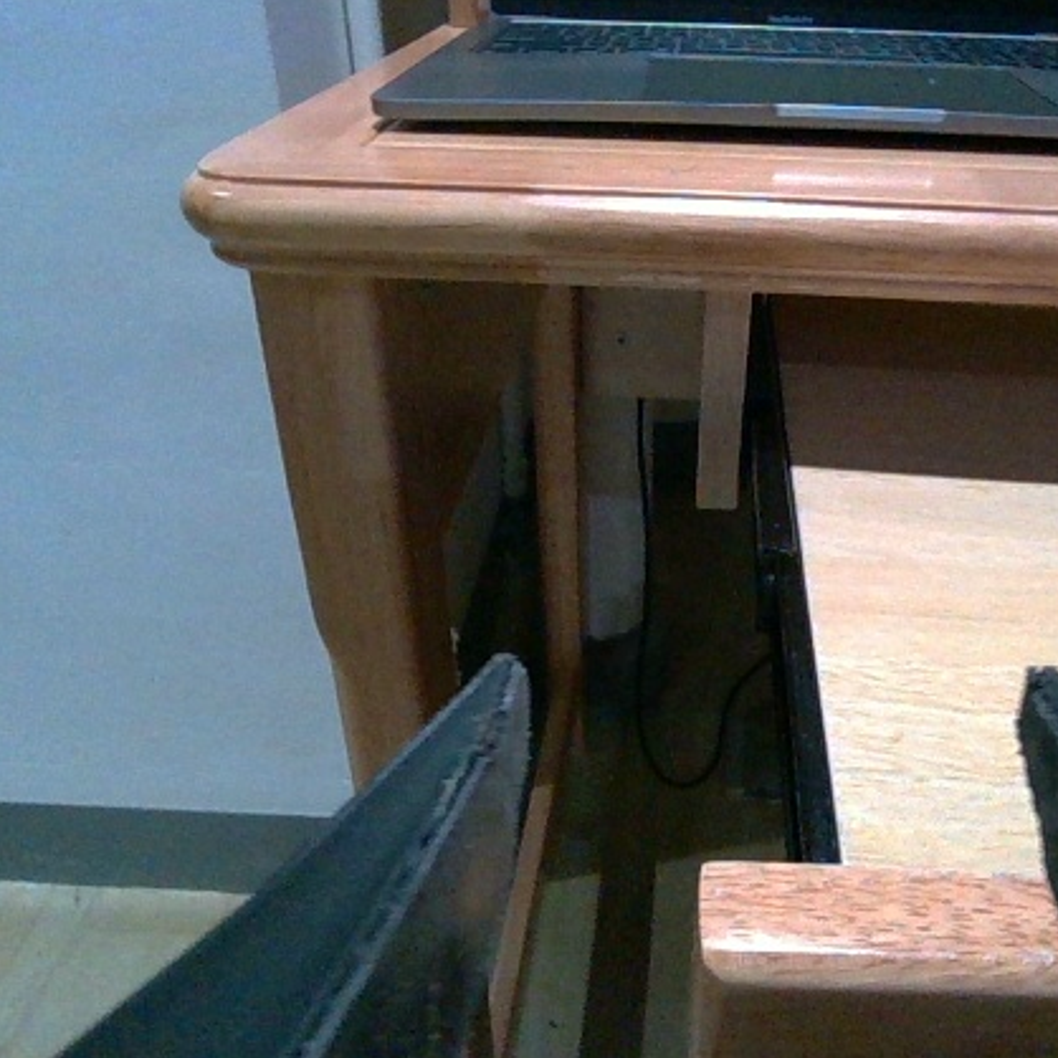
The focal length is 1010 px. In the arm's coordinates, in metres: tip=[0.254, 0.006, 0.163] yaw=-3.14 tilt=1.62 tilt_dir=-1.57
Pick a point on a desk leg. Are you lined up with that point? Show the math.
Desk leg: at (365, 502)
Where the gripper would land if it went straight down: below the picture
Gap right in the picture ≈ -0.108 m
Gap up in the picture ≈ 0.210 m
Picture right, in the arm's axes = (cos(yaw), sin(yaw)) = (cos(-3.14), sin(-3.14)) = (-1.000, -0.002)
Picture up, in the arm's axes = (-sin(yaw), cos(yaw)) = (0.002, -1.000)
Move = gap right × picture right + gap up × picture up = -0.108 × (-1.000, -0.002) + 0.210 × (0.002, -1.000) = (0.108, -0.210) m
Goal = tip + move = (0.254, 0.006) + (0.108, -0.210) = (0.362, -0.204) m
Distance to move = √(0.108² + (-0.210)²) = 0.236 m
Lined up (within 0.02 m)? 0.236 ≥ 0.02, so no
